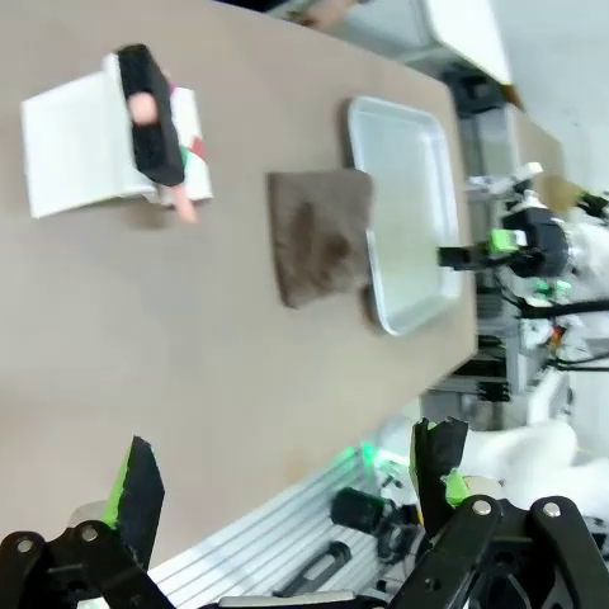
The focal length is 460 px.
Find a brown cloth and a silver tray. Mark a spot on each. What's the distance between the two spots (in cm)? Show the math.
Brown cloth: pixel (321, 208), depth ~ 55.6 cm
Silver tray: pixel (400, 146), depth ~ 72.1 cm
Offset in the image plane ~ 21.6 cm
Depth offset = 72.1 - 55.6 = 16.5 cm
Total distance = sqrt(offset in the image plane**2 + depth offset**2) = sqrt(21.6**2 + 16.5**2) = 27.2 cm
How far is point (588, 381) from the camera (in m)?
3.198
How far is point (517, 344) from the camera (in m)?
1.799
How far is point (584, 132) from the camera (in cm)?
272.2
